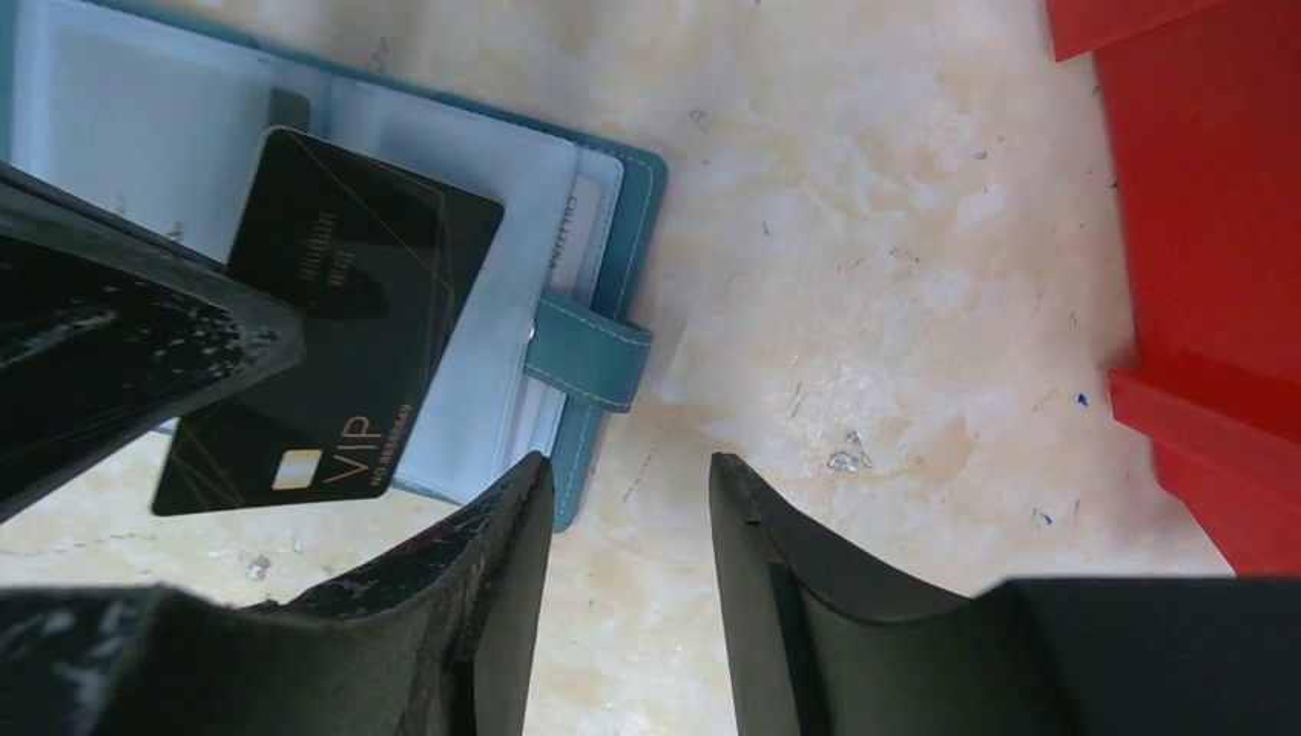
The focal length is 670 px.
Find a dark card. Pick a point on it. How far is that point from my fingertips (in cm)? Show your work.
Where the fingertips would meet: pixel (633, 464), depth ≈ 14.9 cm
Dark card: pixel (364, 241), depth ≈ 14.1 cm
Ahead = object depth − fingertip depth = 14.1 − 14.9 = -0.8 cm
Right of the fingertips ≈ -5.7 cm
Down from the fingertips ≈ -4.8 cm
Straight-line distance = √(ahead² + right² + down²) = √((-0.8)² + (-5.7)² + (-4.8)²) = 7.5 cm
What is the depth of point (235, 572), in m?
0.19
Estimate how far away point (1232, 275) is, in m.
0.13
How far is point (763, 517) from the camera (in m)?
0.10
